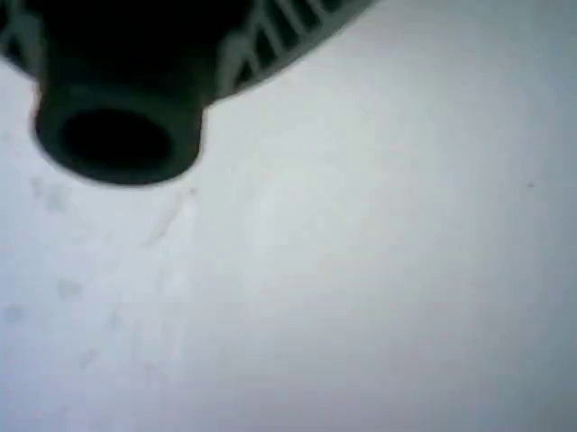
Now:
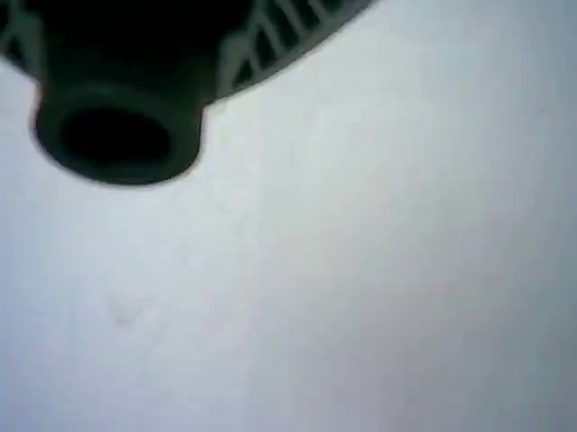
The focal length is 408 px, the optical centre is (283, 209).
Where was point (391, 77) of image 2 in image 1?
out of view
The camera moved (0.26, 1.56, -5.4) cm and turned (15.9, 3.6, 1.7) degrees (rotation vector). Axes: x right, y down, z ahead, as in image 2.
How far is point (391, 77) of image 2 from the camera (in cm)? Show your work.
Match in image 1: out of view, so can't triangulate
Estimated depth ≈ 30.2 cm
